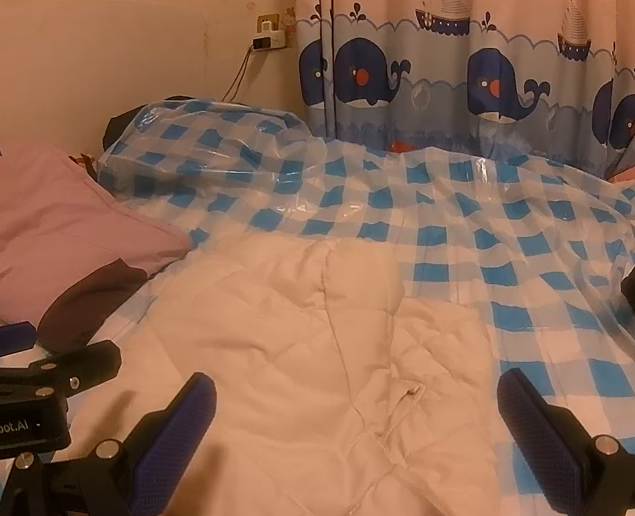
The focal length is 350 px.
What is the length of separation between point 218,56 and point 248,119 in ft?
2.039

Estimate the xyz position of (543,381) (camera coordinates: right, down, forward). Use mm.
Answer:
(230, 125, 285)

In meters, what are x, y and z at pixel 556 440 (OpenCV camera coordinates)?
(0.060, 0.046, 0.063)

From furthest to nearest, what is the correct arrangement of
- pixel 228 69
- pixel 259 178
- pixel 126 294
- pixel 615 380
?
pixel 228 69
pixel 259 178
pixel 126 294
pixel 615 380

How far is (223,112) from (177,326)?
2.451ft

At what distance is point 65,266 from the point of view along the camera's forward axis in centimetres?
40.6

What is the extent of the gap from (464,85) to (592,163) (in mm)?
461

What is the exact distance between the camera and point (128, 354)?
0.206m

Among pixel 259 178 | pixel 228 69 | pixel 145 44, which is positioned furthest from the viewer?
pixel 228 69

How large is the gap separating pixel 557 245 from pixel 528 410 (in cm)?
58.1

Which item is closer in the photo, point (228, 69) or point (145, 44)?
point (145, 44)

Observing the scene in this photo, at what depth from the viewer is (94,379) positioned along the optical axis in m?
0.120

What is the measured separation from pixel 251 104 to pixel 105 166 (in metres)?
0.712

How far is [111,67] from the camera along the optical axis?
84.0 centimetres

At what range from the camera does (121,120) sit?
74.3cm

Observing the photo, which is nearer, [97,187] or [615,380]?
[615,380]

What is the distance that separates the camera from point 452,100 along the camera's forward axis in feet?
3.071

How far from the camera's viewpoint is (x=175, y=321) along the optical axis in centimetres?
22.9

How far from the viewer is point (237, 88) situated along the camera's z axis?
121.6 cm

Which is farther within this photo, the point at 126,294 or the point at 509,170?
the point at 509,170

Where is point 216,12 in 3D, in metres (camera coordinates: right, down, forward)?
(-0.437, -0.987, 1.099)

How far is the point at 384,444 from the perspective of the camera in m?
0.173

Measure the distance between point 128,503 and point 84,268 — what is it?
1.552 feet
